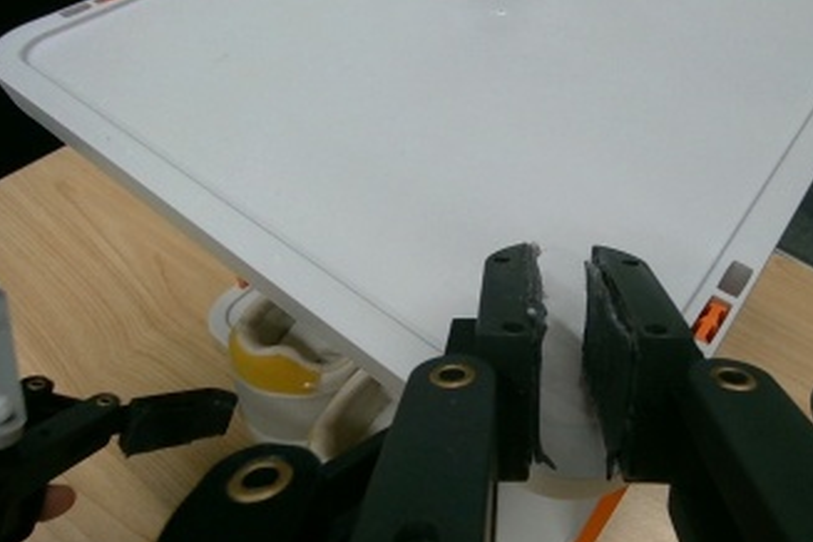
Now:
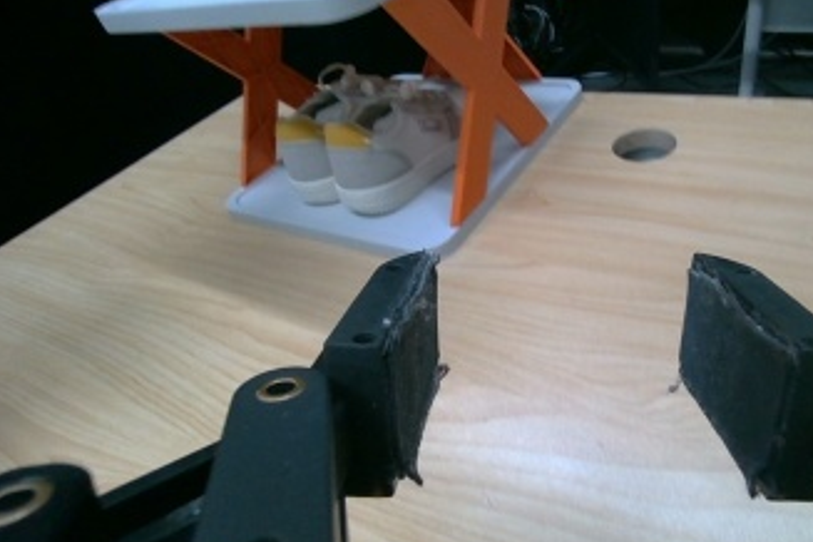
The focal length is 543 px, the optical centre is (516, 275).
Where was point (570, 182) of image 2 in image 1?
hidden
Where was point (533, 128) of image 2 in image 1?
hidden
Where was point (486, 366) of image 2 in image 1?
out of view
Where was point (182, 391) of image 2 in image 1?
out of view
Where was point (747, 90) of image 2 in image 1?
out of view
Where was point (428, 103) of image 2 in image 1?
hidden
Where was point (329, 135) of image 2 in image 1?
hidden
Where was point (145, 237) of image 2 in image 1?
[76, 333]
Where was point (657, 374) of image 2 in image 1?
out of view
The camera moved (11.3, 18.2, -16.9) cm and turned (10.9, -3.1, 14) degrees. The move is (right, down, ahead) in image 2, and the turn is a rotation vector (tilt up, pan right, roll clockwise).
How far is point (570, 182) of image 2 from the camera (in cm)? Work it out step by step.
Same point in image 1: hidden, so can't triangulate
Estimated depth: about 40.5 cm
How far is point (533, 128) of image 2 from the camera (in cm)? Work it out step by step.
Same point in image 1: hidden, so can't triangulate
Estimated depth: about 43.2 cm
